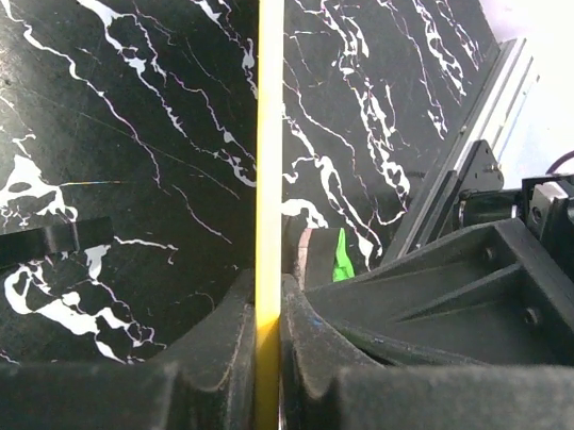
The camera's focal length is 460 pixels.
- Which is more close to camera, point (410, 274) or point (518, 207)?
- point (410, 274)
- Estimate the true distance between point (410, 274) and point (518, 207). Answer in cm. A rough figure will do.
- 30 centimetres
- Estimate the distance between the camera and point (484, 136). Answer in cm. A rough figure will do.
- 54 centimetres
- Which has the larger depth value, point (449, 392) or point (291, 46)?
- point (291, 46)
